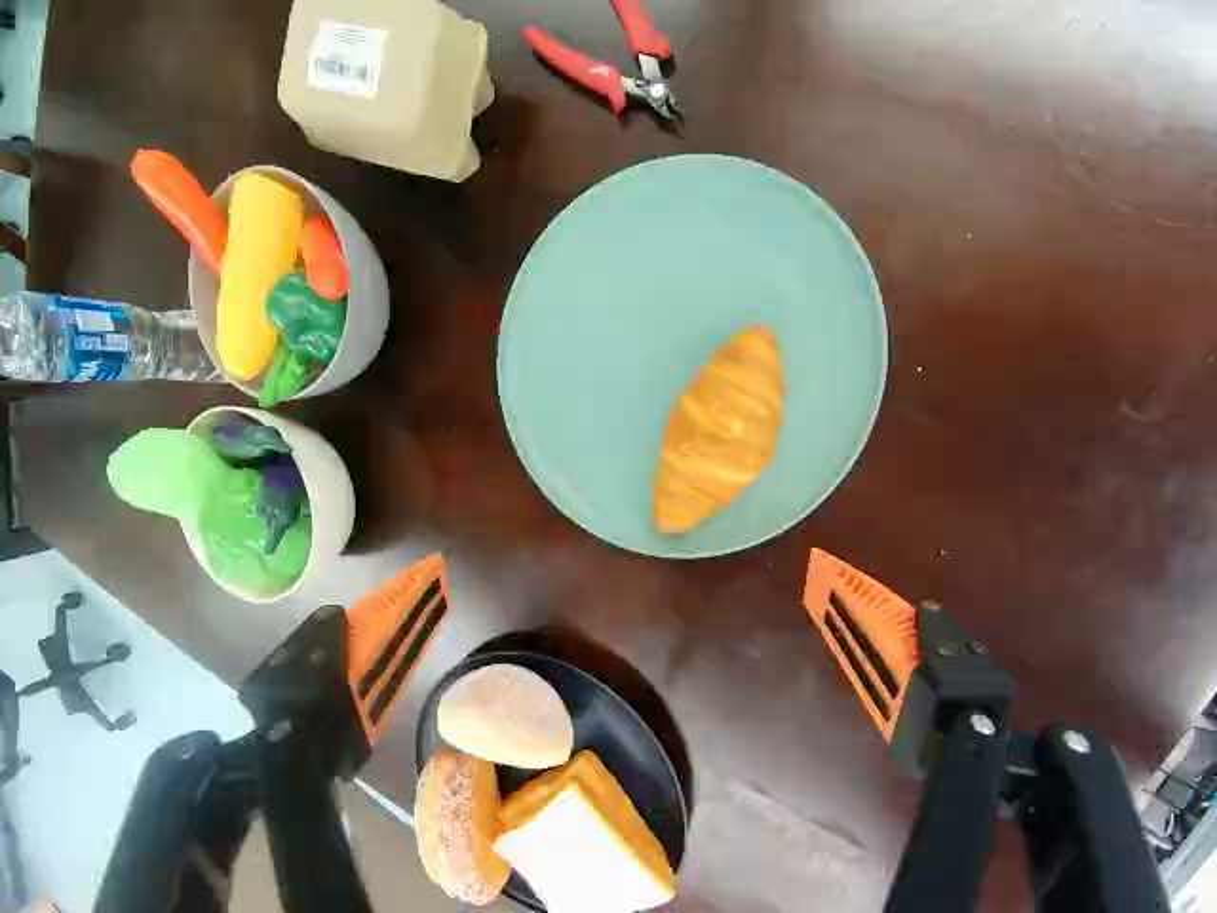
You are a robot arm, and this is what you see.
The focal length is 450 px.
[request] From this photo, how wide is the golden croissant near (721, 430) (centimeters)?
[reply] 6.6
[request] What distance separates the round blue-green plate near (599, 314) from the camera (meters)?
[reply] 0.316
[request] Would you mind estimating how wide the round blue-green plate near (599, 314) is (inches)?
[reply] 10.1
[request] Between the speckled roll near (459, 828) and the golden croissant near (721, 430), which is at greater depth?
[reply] speckled roll
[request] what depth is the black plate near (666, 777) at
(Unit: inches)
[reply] 14.0
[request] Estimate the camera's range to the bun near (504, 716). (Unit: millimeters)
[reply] 336
